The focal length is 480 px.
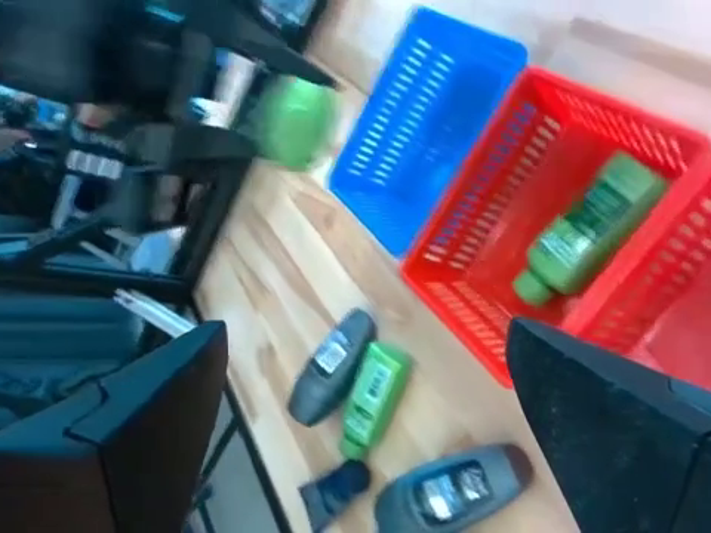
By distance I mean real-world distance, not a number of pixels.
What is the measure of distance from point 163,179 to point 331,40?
0.34m

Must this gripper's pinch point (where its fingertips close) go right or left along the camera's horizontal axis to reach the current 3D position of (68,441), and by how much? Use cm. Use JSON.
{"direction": "left", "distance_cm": 3.9}

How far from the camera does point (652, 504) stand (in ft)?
0.24

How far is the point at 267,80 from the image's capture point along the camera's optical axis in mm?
595

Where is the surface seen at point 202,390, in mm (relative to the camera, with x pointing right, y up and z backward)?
(-29, -23, -89)

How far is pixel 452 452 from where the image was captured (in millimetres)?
355

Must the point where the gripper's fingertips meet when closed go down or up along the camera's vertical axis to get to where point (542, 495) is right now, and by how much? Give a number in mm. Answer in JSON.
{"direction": "down", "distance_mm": 124}

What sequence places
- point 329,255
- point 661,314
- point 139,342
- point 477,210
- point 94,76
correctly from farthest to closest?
point 139,342, point 329,255, point 477,210, point 661,314, point 94,76

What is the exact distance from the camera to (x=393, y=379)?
380 mm

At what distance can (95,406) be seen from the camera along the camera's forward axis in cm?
6.6

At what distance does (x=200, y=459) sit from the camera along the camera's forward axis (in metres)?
0.09

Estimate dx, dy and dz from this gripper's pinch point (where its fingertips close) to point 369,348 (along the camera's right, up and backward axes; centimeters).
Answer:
(0.6, -4.9, -28.6)

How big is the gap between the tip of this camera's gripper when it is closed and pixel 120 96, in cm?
20.2

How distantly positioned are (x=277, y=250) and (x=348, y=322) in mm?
168

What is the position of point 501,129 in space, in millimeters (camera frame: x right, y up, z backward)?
(89, 84, -300)

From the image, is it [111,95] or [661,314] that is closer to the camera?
[111,95]

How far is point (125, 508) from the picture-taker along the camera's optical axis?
0.06 metres

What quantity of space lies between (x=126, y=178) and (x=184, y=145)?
3.7 centimetres

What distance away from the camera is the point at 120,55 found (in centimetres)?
22.7

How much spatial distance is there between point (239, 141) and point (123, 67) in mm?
66

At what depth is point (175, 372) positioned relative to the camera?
7.8 centimetres

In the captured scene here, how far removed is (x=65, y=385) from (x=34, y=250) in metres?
0.29

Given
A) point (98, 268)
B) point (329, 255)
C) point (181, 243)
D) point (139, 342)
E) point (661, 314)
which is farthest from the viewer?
point (139, 342)

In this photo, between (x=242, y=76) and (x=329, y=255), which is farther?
(x=242, y=76)

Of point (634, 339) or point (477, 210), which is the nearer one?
point (634, 339)

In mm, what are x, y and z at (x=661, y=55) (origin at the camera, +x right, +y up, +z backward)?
(177, 122, -286)

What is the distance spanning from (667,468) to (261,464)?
1.699 feet
